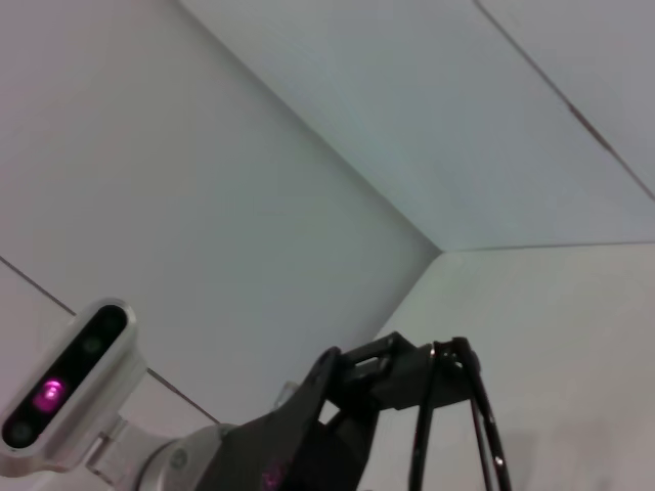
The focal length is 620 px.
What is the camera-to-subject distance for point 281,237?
76.1 centimetres

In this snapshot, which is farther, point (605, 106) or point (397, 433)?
point (397, 433)

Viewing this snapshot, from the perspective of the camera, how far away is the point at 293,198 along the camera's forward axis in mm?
762

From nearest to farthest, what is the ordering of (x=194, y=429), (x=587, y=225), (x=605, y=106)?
1. (x=605, y=106)
2. (x=587, y=225)
3. (x=194, y=429)

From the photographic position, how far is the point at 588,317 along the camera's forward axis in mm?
536

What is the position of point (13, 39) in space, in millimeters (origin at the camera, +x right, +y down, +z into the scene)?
(-336, -219, 655)

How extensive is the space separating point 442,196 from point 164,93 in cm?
33.7

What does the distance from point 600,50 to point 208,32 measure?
1.519ft

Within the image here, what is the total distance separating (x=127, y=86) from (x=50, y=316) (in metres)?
0.268

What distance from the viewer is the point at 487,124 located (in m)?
0.536

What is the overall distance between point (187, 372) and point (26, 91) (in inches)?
14.06

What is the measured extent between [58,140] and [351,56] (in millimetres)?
334

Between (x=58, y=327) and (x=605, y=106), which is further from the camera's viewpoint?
(x=58, y=327)

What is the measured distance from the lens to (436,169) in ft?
2.160

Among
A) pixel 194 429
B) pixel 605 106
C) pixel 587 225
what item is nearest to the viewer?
pixel 605 106

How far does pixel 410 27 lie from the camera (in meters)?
0.494

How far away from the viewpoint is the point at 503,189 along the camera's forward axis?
2.010ft

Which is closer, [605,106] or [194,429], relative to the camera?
[605,106]

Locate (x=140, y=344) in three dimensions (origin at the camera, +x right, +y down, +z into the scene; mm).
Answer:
(-223, 112, 717)

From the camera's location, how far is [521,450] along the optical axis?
1.591ft

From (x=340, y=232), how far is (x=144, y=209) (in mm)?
237

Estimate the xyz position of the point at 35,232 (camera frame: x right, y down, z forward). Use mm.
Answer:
(-323, -16, 675)

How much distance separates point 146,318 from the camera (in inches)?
28.23
